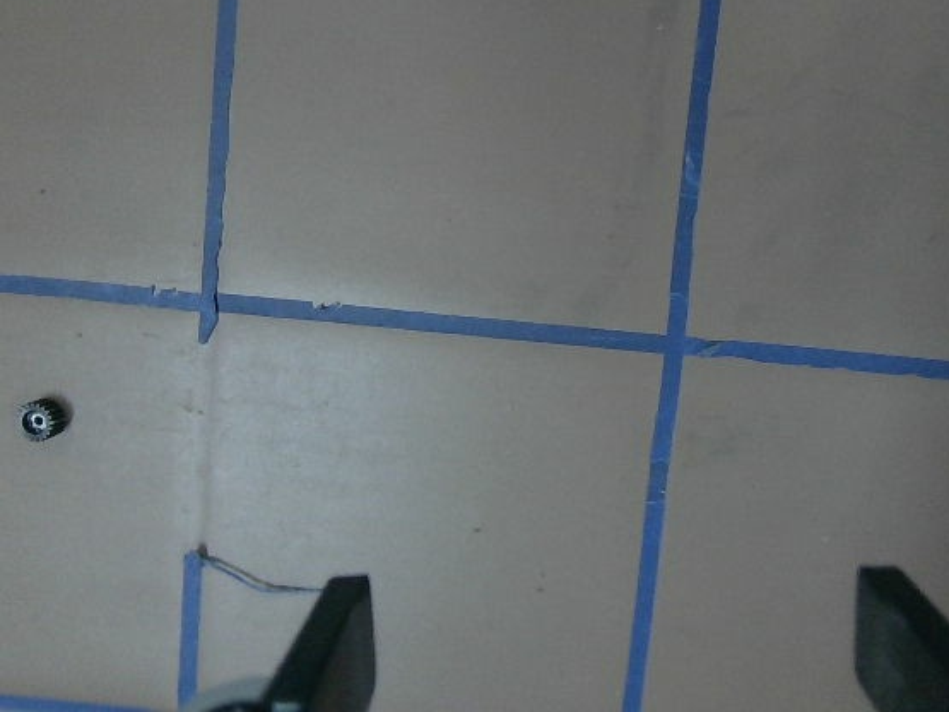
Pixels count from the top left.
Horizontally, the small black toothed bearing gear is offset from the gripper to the left.
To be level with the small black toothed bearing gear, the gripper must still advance 0.256 metres.
